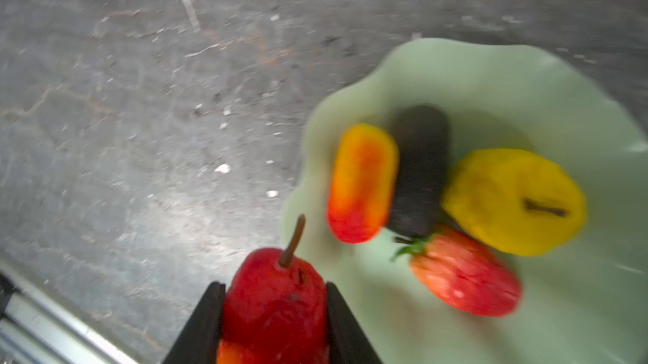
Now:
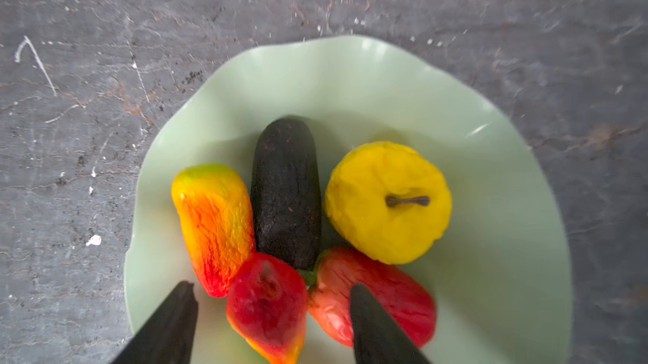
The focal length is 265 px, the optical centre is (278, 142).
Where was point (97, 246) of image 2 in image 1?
[225, 174]
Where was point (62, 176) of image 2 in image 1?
[198, 107]
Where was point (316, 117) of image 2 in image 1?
[453, 110]
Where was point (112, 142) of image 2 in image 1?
[247, 87]
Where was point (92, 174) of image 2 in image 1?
[226, 112]
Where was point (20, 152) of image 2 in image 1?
[162, 77]
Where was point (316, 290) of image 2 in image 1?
[425, 256]
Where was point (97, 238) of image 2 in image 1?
[225, 167]
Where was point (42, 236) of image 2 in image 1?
[179, 154]
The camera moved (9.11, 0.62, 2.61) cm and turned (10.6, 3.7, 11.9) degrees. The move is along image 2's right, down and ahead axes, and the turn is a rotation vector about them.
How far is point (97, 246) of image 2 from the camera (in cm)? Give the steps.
In image 1: (225, 174)
Lens distortion: small
Corrected for the turn = (225, 174) rotated by (-10.6, -3.7, -11.9) degrees = (218, 239)
Disparity in x = 218 - 97 = 121 px
Pixels from centre = 218 - 278 = -60 px
Depth = (focal length * move right - pixels from centre * move ahead) / disparity = (265 * 9.11 - (-60) * 2.61) / 121 = (2414.15 - (-156.6)) / 121 = 2570.75 / 121 = 21.2 cm
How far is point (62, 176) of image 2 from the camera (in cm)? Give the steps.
In image 1: (198, 107)
Lens distortion: small
Corrected for the turn = (198, 107) rotated by (-10.6, -3.7, -11.9) degrees = (179, 175)
Disparity in x = 179 - 62 = 117 px
Pixels from centre = 179 - 278 = -99 px
Depth = (focal length * move right - pixels from centre * move ahead) / disparity = (265 * 9.11 - (-99) * 2.61) / 117 = (2414.15 - (-258.39)) / 117 = 2672.54 / 117 = 22.8 cm
